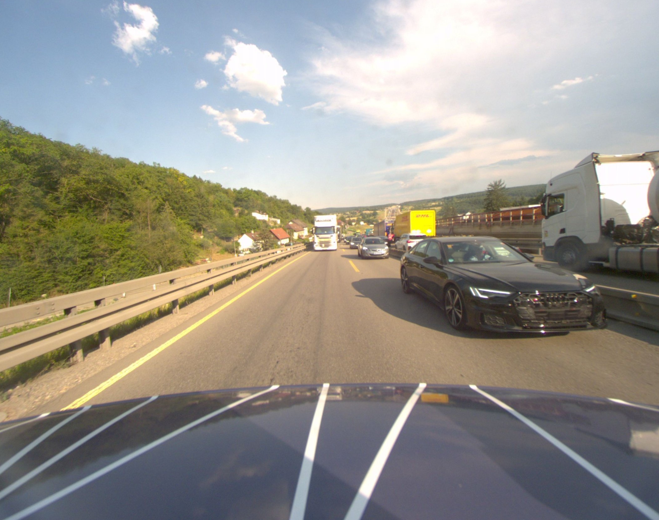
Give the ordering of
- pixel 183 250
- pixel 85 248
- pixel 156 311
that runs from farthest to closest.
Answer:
pixel 183 250 > pixel 85 248 > pixel 156 311

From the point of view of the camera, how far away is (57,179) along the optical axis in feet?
206

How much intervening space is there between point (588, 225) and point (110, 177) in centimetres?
7328

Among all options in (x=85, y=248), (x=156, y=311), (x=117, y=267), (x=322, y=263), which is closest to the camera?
(x=156, y=311)

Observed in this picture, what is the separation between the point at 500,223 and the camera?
1189 inches

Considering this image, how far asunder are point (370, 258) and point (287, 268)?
7.04 m

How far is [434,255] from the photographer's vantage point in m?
5.92

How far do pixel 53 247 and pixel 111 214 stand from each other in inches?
680

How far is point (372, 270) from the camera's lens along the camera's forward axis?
13.6m

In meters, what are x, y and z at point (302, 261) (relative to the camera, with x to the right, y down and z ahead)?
(-1.84, 0.10, 19.16)

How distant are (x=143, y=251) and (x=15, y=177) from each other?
20.0 meters

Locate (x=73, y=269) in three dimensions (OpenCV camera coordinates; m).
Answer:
(-38.11, 1.33, 42.34)

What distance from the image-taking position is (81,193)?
55012mm

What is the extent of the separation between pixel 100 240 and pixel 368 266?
51.1 m

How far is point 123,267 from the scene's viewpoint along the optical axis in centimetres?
4978

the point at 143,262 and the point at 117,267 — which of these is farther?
the point at 143,262

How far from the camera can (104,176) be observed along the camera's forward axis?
53.3 meters

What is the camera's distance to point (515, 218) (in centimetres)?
2941

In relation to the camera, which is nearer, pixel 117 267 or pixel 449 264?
pixel 449 264

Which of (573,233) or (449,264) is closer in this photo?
(449,264)

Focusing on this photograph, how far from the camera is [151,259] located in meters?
54.2

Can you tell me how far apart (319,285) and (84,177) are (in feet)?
211

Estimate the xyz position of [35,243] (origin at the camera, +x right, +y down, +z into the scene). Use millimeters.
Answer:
(-41758, -2426, 40076)
